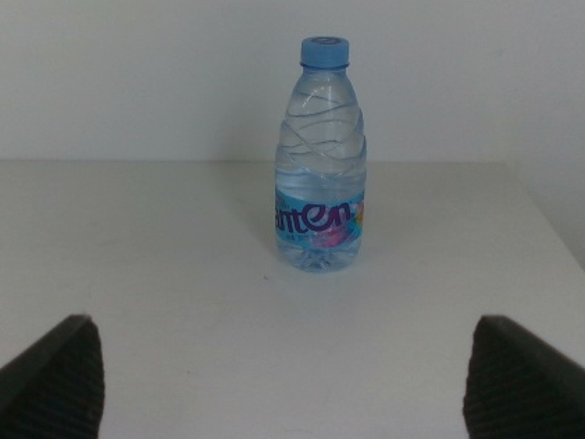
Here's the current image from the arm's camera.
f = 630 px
Prompt: Measure longest side of the bottle. [inches]
Response: 6.5

Prompt: What does the bottle measure across in inches?
Response: 2.5

